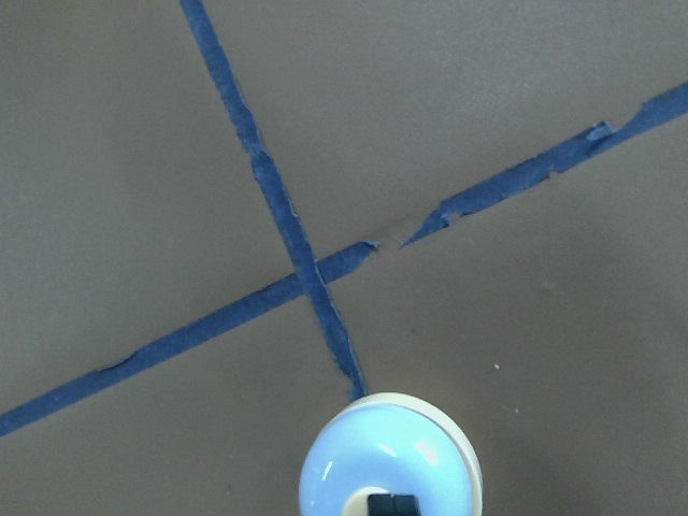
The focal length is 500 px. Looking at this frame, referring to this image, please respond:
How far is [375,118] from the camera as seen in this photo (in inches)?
8.01

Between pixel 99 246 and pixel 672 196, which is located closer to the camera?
pixel 672 196

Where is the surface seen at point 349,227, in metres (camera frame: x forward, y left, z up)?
(0.202, -0.002, 0.012)

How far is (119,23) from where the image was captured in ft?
0.79

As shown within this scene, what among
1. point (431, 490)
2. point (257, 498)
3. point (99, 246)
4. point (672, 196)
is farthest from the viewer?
point (99, 246)

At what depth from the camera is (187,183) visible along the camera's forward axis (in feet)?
0.73

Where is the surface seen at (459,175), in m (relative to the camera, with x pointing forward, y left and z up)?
(0.193, -0.044, 0.031)

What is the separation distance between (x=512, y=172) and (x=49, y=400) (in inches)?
9.00

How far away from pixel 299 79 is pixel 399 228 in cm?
7.9

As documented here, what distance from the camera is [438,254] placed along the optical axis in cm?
19.3

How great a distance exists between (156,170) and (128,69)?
53 millimetres

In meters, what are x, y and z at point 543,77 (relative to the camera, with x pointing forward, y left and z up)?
(0.188, -0.075, 0.068)

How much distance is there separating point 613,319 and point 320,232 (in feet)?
0.37

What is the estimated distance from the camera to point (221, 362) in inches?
8.33

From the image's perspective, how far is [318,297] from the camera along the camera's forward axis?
0.667ft

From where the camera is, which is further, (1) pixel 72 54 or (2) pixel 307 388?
(1) pixel 72 54

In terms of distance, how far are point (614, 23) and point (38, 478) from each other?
0.31 m

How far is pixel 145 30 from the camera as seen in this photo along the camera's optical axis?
0.23 m

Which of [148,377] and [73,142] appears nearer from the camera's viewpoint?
[148,377]

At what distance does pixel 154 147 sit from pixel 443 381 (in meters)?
0.16

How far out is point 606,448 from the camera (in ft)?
0.57

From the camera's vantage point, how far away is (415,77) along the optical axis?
0.20 meters

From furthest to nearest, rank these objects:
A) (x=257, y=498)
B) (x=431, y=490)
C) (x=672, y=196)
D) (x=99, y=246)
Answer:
(x=99, y=246)
(x=257, y=498)
(x=672, y=196)
(x=431, y=490)
